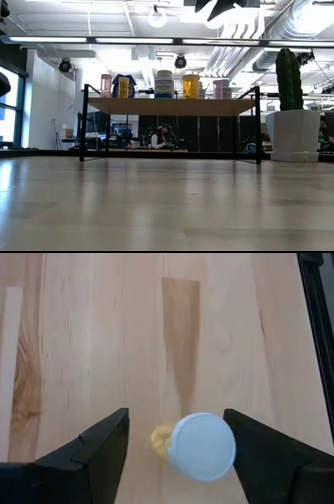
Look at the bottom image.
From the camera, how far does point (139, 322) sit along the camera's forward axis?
0.528 feet

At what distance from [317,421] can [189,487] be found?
0.385 ft

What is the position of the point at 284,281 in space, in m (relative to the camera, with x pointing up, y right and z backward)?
(0.088, 0.106, -0.206)

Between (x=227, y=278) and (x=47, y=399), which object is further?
(x=227, y=278)

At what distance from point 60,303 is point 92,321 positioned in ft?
0.08

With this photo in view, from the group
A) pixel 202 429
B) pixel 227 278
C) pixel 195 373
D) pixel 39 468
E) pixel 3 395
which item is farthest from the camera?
pixel 227 278

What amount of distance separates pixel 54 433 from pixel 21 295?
3.63 inches

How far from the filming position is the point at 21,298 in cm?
14.3

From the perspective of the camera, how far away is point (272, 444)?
70mm

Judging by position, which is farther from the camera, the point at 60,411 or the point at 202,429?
the point at 60,411

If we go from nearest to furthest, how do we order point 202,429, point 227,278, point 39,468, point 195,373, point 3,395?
point 39,468
point 202,429
point 3,395
point 195,373
point 227,278

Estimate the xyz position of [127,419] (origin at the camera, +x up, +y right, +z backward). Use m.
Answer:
(-0.018, -0.017, -0.099)

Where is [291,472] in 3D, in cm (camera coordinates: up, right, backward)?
(-2.6, 3.4, -6.1)

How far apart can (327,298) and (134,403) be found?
20.1cm

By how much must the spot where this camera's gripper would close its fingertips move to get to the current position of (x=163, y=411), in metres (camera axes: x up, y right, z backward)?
(-0.002, -0.009, -0.042)

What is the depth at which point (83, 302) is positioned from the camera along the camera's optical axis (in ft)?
0.50

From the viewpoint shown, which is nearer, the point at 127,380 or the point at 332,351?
the point at 127,380

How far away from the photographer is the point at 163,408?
0.500 feet

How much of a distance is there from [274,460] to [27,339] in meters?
0.15

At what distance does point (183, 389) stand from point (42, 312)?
0.350ft

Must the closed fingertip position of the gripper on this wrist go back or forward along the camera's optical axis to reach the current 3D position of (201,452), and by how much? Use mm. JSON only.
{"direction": "back", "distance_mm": 25}

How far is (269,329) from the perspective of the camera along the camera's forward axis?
0.19 meters

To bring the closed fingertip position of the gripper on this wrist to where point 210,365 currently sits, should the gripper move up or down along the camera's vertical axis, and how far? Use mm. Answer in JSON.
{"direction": "up", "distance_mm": 30}

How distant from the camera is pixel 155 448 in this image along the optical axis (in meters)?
0.14

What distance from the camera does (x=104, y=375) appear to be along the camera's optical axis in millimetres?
147

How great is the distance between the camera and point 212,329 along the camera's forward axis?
17.5 cm

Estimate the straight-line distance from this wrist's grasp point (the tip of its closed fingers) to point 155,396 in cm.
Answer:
4.6
